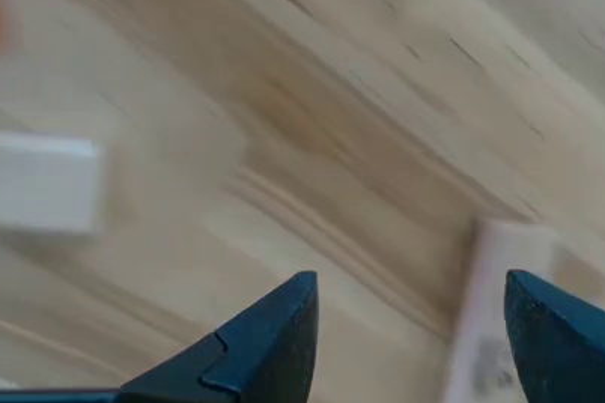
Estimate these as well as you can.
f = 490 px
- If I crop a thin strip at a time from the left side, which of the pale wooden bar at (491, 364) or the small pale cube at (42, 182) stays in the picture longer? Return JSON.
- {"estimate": "the pale wooden bar"}
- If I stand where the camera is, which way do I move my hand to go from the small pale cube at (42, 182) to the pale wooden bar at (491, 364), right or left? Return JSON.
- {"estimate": "right"}
